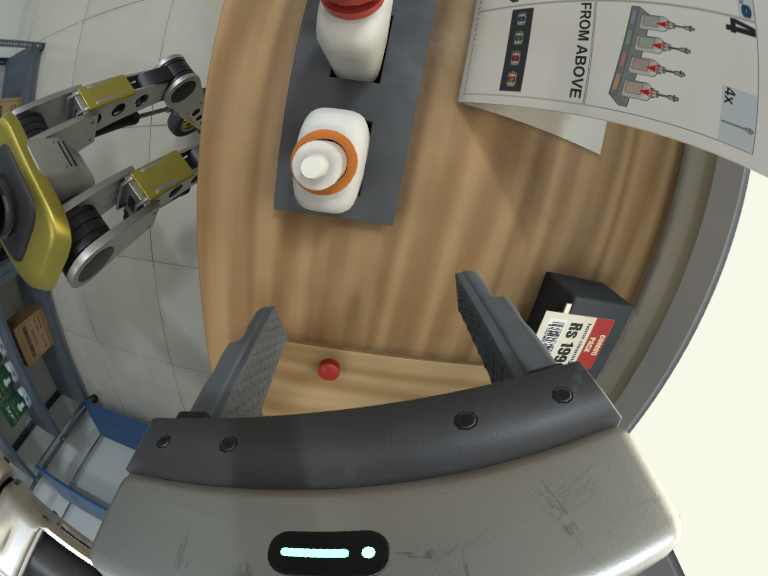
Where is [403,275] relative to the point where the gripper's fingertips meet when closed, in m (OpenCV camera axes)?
(0.031, -0.024, 0.218)

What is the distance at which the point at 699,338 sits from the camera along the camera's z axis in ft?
0.873

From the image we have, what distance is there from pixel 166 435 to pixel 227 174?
0.320m

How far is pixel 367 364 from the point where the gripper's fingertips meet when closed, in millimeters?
276

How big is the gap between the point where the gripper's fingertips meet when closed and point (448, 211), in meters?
0.223

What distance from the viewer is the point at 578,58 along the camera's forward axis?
0.169 m

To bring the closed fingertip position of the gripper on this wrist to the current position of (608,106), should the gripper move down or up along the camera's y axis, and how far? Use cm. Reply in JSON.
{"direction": "up", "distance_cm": 13.9}

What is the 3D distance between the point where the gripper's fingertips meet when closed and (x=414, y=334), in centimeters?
26.3

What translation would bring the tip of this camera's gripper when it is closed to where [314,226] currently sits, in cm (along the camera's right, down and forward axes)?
(-6.8, -7.7, 18.9)

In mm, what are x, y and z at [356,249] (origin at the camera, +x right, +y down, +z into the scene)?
(-31, -43, 354)

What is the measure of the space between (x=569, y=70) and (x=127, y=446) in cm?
288.7

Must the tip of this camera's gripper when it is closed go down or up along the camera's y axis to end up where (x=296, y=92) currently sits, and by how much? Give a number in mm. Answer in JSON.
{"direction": "up", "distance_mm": 189}

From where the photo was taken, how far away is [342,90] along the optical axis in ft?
0.819

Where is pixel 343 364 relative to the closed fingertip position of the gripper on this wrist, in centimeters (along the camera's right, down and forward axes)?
(-4.5, 9.2, 25.9)

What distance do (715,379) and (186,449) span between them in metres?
0.489

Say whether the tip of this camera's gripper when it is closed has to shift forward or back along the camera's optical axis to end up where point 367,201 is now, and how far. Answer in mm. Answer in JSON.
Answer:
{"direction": "forward", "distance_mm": 144}

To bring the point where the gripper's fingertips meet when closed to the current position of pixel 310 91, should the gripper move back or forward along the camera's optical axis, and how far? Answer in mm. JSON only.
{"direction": "forward", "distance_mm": 96}

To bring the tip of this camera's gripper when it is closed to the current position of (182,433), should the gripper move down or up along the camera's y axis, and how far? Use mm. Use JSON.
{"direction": "down", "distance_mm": 26}

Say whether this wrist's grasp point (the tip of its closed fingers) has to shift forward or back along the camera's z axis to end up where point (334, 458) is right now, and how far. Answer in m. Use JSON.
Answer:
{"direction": "back", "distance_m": 0.099}

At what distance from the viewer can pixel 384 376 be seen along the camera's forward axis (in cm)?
42.2
